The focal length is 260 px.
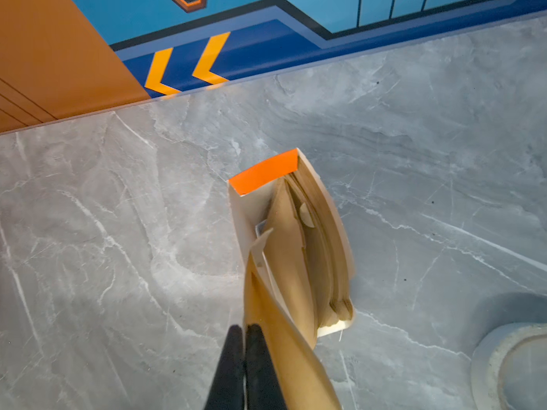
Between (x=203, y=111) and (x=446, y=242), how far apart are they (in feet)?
1.025

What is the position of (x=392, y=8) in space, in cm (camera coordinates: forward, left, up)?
(31.5, -14.0, 22.0)

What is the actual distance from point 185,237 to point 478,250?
283 mm

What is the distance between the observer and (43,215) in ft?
1.153

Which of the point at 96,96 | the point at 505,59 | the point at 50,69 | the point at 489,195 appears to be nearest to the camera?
the point at 489,195

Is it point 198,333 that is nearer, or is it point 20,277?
point 198,333

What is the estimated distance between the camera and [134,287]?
29.2 cm

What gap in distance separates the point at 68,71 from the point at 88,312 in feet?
1.066

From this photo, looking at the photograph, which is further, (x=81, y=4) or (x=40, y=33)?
(x=40, y=33)

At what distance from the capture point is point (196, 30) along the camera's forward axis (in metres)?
0.316

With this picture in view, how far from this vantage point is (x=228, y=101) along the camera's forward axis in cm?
35.3

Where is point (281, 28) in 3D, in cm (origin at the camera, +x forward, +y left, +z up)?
(32.4, -0.9, 21.1)

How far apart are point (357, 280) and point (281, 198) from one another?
0.391 feet

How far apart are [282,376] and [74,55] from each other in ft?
1.463

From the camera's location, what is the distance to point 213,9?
29.5cm

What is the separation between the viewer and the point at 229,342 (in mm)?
84

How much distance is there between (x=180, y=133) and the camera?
350mm

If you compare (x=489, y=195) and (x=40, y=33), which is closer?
(x=489, y=195)

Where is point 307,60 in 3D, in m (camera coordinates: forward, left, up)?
(0.367, -0.046, 0.193)

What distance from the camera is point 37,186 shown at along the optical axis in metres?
0.372

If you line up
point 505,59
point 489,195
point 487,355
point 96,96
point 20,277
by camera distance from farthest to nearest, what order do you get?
point 96,96
point 20,277
point 505,59
point 489,195
point 487,355

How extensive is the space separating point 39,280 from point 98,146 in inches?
7.36

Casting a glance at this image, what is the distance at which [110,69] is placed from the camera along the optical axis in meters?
0.358
